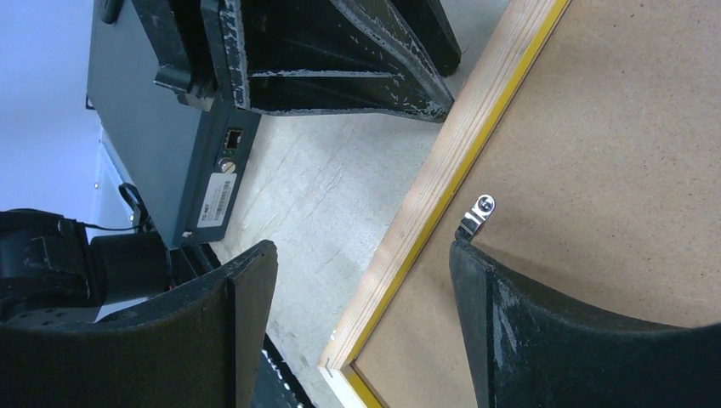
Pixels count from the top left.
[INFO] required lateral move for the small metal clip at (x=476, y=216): right
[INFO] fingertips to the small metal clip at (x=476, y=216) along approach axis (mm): 8
